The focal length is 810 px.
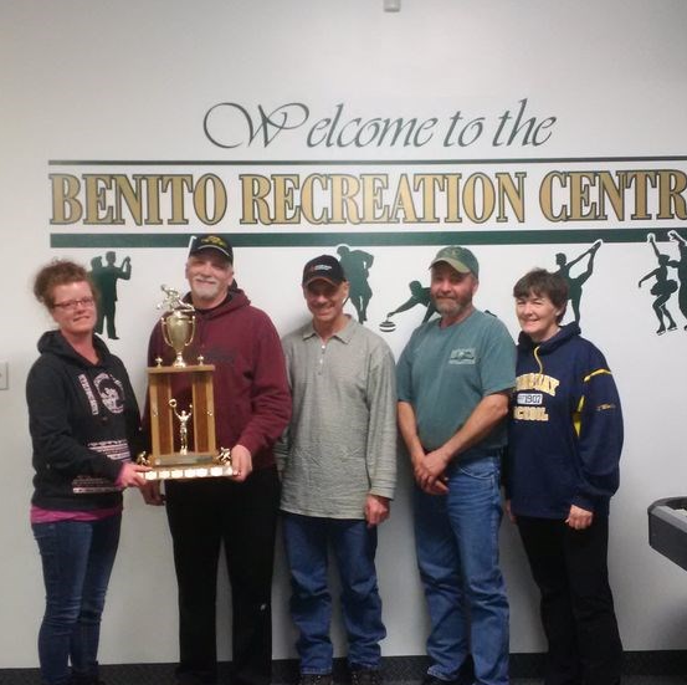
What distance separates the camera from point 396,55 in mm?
3034

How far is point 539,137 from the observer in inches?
120

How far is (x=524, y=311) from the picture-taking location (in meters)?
2.67

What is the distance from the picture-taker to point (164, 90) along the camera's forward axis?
302 centimetres

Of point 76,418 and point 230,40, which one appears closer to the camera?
point 76,418

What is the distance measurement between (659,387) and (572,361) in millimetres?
679

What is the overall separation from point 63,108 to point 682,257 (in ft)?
7.87

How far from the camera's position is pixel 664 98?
3.06 meters

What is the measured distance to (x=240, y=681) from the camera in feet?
8.94

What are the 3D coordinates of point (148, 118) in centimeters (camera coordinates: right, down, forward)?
(-73, -83, 302)

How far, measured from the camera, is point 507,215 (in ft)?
10.1

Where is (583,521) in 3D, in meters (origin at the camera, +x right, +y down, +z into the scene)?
(0.75, 0.56, 2.55)

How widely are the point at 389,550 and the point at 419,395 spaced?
0.67m

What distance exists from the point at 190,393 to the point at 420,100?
1398 mm

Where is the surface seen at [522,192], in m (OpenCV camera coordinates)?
(0.68, -0.57, 3.07)

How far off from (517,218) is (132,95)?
1.51 m

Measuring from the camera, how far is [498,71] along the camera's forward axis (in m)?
3.05

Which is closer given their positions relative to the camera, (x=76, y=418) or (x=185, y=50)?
(x=76, y=418)

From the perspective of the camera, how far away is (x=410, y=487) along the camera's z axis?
10.0ft

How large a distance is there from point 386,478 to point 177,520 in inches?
28.1

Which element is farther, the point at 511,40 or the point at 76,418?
the point at 511,40
